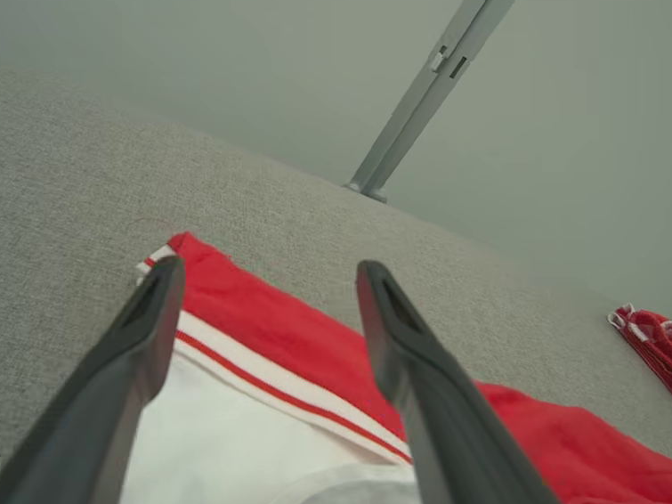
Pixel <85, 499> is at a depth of 5.5 cm.
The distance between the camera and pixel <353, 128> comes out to 71.0 cm.
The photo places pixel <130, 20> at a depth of 55.1 cm.
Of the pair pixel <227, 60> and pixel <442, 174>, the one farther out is pixel <442, 174>.
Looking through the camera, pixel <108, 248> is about 20.5 cm away.
